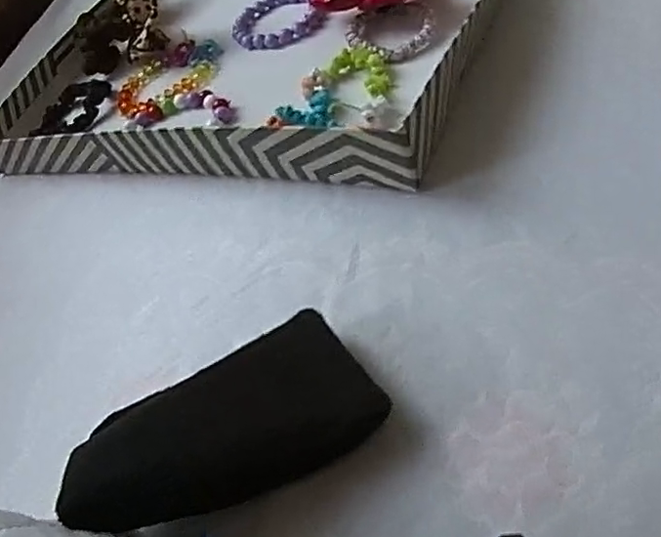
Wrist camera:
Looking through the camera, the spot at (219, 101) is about 33.3 centimetres away.
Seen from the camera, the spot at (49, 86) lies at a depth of 42.6 centimetres.
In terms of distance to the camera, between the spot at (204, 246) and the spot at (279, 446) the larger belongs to the spot at (204, 246).
